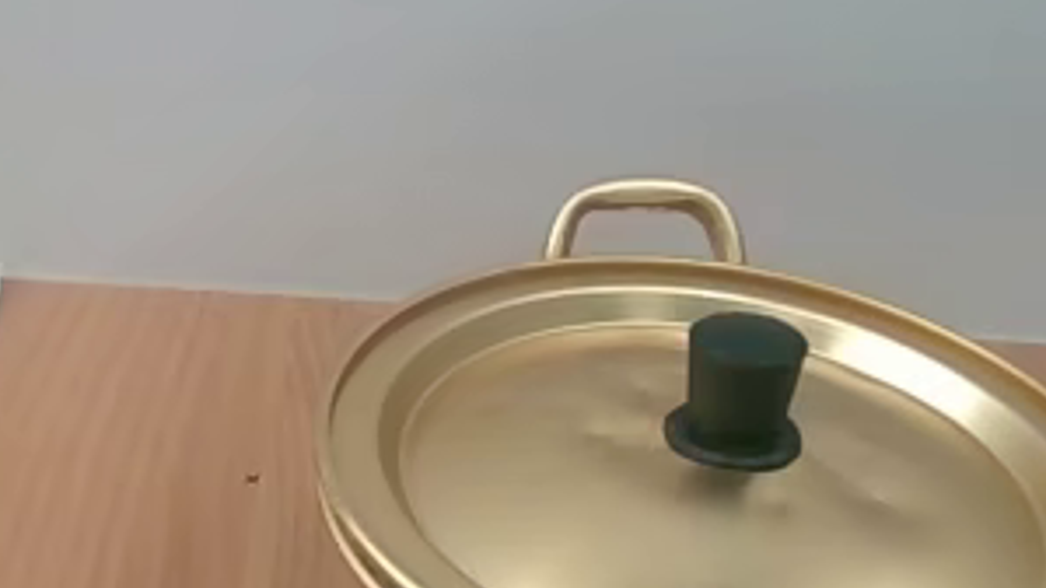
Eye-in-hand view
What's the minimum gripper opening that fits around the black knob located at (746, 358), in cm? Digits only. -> 2.0
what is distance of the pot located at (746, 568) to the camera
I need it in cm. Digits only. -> 25.3
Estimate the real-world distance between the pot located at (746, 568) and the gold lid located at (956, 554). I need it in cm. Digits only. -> 4.6
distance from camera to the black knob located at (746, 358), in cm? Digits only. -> 26.8
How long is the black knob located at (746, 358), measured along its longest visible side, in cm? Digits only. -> 3.2
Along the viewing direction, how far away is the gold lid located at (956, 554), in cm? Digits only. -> 26.4
